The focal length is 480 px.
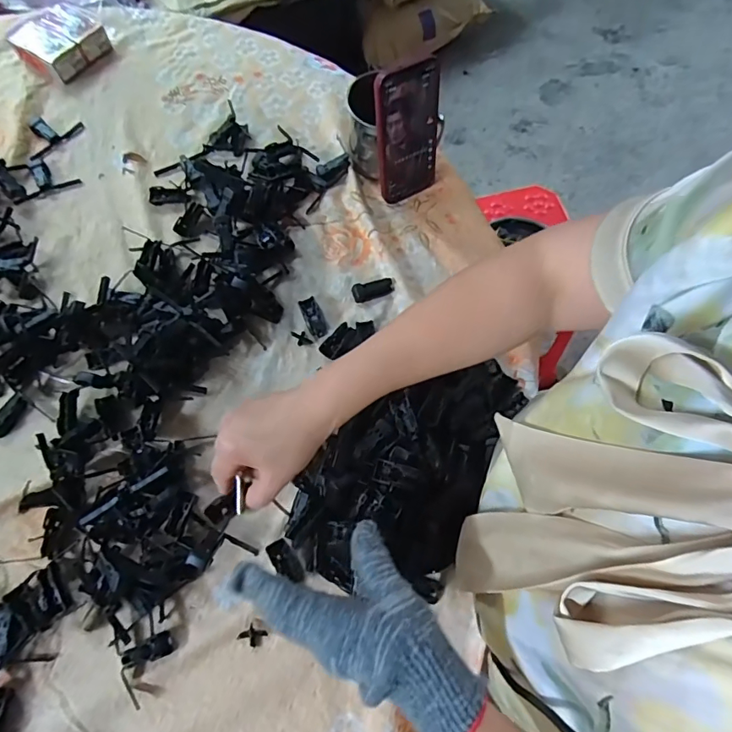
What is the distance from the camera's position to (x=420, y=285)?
0.579m

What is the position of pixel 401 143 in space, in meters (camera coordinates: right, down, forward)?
(0.041, -0.261, 0.565)

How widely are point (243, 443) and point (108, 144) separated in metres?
0.543

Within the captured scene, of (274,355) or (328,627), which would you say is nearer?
(328,627)

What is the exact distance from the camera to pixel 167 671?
0.443m

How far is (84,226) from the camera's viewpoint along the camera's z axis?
617 mm

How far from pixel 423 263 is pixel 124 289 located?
364mm

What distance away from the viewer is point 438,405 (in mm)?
473

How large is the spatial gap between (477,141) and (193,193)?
1.413 meters

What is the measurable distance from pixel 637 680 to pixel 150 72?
88.2 cm

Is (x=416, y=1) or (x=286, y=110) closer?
(x=286, y=110)

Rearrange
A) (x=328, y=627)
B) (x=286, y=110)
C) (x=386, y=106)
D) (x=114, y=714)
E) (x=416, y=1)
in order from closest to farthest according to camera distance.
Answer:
(x=328, y=627)
(x=114, y=714)
(x=386, y=106)
(x=286, y=110)
(x=416, y=1)

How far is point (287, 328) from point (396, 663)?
0.370 meters

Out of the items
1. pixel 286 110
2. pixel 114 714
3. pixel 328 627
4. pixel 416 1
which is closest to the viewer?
pixel 328 627

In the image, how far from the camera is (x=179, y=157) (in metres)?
0.635

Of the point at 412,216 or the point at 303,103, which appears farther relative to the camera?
the point at 303,103

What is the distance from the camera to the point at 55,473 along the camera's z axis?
477 mm

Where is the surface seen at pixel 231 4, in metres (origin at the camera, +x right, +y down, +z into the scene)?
(-0.412, -1.104, 1.472)

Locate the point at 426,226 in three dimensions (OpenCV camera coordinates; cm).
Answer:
(7.8, -18.0, 61.8)

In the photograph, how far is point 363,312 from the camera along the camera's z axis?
0.570 metres

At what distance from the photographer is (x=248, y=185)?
61.6 centimetres

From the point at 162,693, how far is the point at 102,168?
62.8cm

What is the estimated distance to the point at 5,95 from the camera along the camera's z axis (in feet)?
2.273
